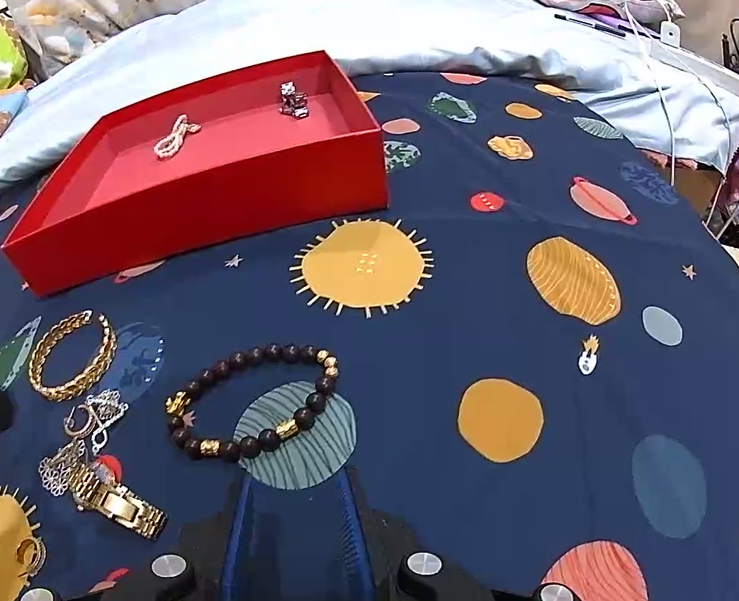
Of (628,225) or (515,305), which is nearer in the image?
(515,305)

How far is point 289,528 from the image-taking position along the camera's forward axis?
0.444ft

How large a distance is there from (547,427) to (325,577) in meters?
0.098

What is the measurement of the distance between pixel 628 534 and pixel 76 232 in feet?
1.008

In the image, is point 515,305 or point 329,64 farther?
point 329,64

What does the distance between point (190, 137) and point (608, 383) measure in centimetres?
39.7

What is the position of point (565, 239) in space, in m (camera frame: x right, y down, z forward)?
(0.110, -0.037, 0.229)

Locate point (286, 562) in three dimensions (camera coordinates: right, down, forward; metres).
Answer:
(-0.026, 0.087, 0.126)

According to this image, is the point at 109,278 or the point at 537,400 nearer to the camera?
the point at 537,400

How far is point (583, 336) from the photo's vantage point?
18.3 cm

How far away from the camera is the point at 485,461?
0.148 metres

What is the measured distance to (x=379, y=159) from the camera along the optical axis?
0.753ft

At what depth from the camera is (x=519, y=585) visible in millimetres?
115

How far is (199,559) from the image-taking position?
0.227 feet

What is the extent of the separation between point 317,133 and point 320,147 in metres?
0.140

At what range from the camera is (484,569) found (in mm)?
121

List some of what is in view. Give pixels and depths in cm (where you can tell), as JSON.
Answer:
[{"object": "gold watch", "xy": [115, 501], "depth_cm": 13.4}, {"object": "pale blue blanket", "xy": [363, 19], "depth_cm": 57.2}, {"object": "dark bead bracelet", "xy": [254, 403]}, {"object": "red tray", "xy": [122, 239], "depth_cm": 22.7}, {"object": "gold chain bracelet", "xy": [74, 357]}, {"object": "cloth", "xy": [505, 324], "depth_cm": 19.0}]

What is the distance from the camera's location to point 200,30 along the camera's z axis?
728 mm
